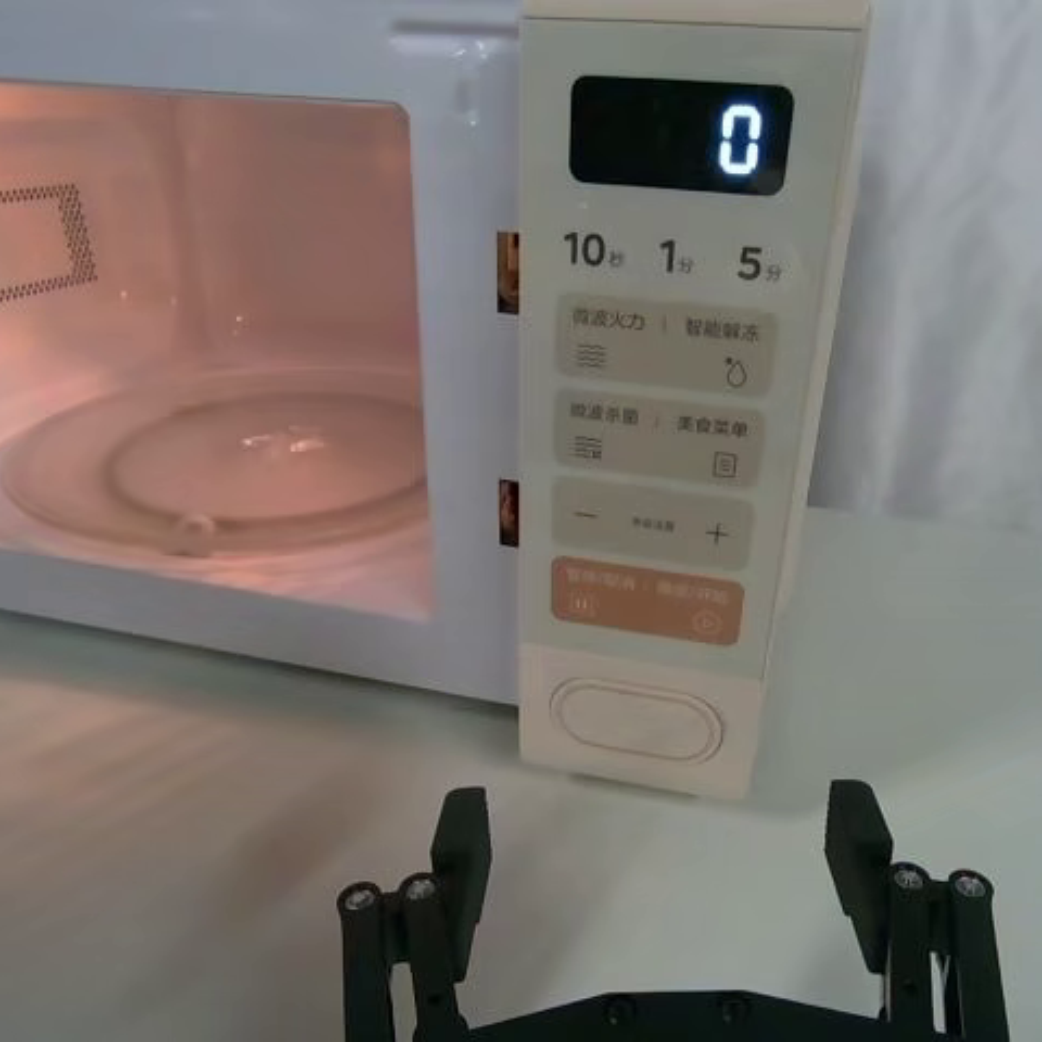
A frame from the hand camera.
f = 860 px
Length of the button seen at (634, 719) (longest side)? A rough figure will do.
I make the button seen at (634, 719) about 0.06 m.
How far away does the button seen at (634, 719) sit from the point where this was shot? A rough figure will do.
Close to 0.28 m.
